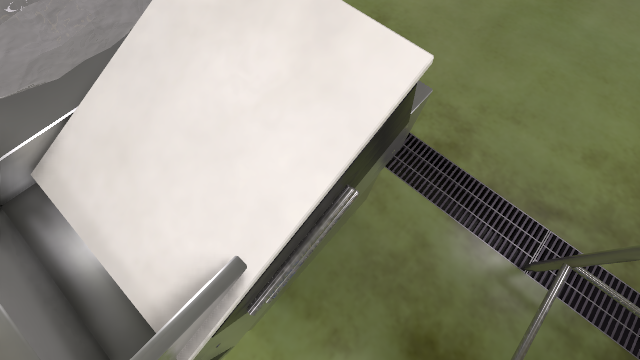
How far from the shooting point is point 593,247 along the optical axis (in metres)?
1.191

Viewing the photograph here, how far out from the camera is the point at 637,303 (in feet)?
3.681

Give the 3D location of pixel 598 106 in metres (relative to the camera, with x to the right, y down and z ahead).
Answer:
(1.458, -0.385, 1.473)

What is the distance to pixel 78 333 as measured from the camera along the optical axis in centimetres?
33.4

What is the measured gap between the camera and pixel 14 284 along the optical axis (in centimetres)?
31.8

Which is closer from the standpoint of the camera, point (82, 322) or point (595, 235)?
point (82, 322)

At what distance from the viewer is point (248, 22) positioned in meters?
0.345

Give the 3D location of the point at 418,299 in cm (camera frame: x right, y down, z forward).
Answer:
(38.8, 47.0, 110.7)

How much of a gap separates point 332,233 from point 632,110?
1.743 meters

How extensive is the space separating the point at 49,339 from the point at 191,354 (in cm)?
14.4

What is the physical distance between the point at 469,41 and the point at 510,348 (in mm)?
1563

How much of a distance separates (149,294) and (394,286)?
0.975 meters

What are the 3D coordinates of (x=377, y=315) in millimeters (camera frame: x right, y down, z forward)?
(222, 522, 1084)

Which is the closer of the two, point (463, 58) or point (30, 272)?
point (30, 272)

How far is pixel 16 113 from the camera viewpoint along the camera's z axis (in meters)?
0.403

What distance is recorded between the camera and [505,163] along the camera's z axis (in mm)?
1340

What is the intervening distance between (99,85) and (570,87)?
6.693 feet

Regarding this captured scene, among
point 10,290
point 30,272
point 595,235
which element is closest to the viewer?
point 10,290

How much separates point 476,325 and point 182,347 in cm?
112.7

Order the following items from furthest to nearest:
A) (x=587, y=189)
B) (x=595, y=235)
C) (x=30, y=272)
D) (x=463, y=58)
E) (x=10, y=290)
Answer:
(x=463, y=58), (x=587, y=189), (x=595, y=235), (x=30, y=272), (x=10, y=290)

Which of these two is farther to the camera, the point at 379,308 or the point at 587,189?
the point at 587,189

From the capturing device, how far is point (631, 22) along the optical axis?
171.6 cm

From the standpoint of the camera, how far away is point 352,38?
31.0cm
